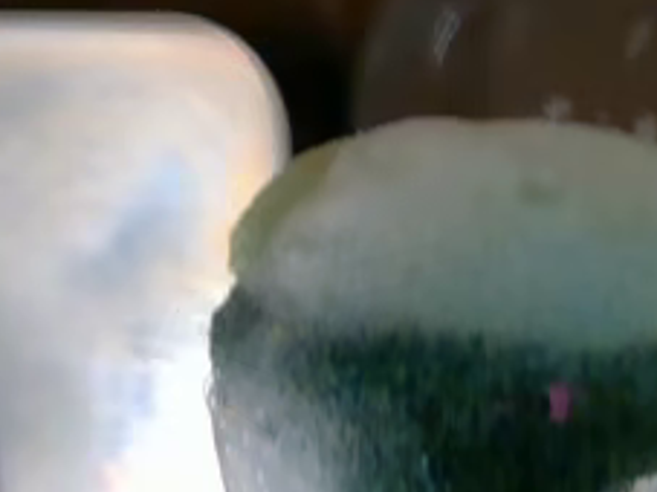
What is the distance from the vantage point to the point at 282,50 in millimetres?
242

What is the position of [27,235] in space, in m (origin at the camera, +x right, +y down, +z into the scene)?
(-0.092, -0.004, 0.309)

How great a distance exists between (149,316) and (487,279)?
0.737ft

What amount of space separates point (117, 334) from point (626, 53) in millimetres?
179

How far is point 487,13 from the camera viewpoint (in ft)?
0.677

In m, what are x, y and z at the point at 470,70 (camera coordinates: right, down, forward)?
(0.033, -0.040, 0.213)

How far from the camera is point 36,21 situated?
10.93 inches

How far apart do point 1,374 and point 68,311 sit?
0.047 metres

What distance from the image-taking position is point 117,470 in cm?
31.9

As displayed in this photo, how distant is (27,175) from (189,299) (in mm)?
67

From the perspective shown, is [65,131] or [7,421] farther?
[7,421]

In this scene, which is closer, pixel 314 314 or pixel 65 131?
pixel 314 314

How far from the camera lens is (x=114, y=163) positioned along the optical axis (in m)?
0.278

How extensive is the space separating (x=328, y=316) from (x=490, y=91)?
0.473 feet

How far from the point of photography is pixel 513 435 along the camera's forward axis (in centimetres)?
7.1

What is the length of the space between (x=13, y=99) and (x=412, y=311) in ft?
0.801

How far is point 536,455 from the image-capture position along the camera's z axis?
71 mm

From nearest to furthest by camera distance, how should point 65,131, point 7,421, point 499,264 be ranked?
point 499,264
point 65,131
point 7,421

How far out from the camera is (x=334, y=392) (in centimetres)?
7.7

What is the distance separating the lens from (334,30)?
9.14 inches

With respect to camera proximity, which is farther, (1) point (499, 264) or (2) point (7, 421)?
(2) point (7, 421)

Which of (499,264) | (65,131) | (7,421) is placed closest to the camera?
(499,264)

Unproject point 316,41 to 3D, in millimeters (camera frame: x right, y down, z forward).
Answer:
(-2, -51, 236)
